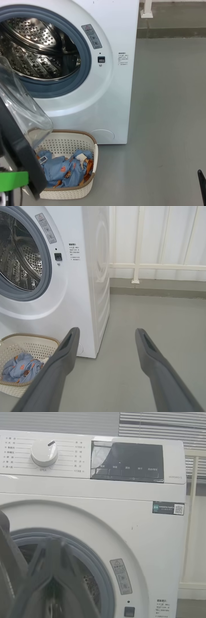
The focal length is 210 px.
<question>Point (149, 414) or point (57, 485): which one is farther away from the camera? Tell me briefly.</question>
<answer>Between point (149, 414) and point (57, 485), the object deeper in the scene is point (149, 414).</answer>
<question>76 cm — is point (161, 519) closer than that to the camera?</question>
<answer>yes</answer>
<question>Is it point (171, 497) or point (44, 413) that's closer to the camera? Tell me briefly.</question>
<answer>Of point (171, 497) and point (44, 413), the one in front from the camera's view is point (171, 497).</answer>
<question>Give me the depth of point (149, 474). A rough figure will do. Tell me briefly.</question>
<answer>The range from the camera to point (149, 474) is 48 cm.</answer>
